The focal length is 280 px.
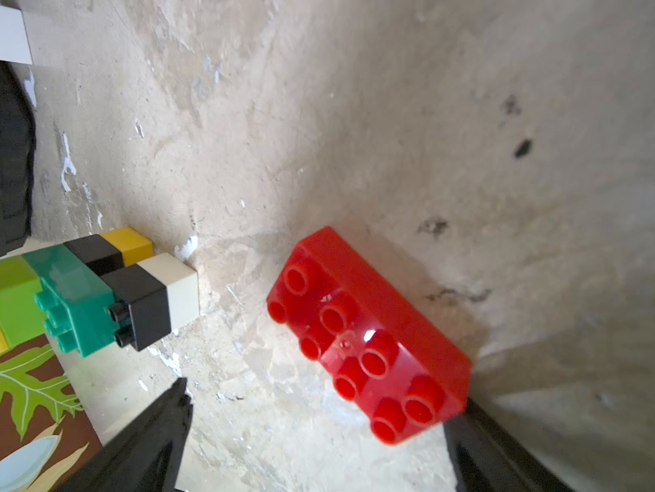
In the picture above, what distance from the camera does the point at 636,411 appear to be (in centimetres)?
7.4

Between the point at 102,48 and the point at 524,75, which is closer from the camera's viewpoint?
the point at 524,75

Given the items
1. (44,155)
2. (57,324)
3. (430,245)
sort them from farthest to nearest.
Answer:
(44,155)
(57,324)
(430,245)

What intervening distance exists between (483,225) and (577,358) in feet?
0.131

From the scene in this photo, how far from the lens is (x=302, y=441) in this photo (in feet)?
0.509

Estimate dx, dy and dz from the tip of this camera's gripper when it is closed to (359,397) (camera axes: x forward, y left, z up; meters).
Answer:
(-0.004, -0.016, 0.004)

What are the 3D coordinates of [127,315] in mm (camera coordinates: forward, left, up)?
(135, 102, -33)

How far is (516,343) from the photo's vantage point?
83mm

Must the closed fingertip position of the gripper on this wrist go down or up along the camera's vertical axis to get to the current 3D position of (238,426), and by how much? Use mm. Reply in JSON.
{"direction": "down", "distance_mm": 68}

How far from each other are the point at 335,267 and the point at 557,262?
57 mm

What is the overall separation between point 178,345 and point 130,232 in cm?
8.6

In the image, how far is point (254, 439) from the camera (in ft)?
0.607

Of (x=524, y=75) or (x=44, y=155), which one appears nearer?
(x=524, y=75)

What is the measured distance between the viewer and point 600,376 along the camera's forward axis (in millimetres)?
75

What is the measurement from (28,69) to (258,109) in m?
0.252

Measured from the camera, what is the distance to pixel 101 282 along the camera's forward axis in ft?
0.456

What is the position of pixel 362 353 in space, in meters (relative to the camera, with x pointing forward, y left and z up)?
(0.081, -0.010, -0.029)

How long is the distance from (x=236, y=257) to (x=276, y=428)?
0.102 m

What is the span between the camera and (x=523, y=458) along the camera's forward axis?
0.068m

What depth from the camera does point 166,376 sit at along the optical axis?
0.239 m

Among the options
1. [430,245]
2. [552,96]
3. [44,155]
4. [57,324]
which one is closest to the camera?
[552,96]

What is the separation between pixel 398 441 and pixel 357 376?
0.068 ft

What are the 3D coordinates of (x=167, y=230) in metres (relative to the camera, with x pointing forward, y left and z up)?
(0.166, 0.100, 0.009)

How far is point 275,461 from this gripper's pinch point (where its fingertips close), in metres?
0.119

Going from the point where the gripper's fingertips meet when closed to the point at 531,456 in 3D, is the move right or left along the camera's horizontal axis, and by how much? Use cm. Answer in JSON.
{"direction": "right", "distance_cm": 5.3}

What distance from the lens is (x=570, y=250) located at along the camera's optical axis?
71 millimetres
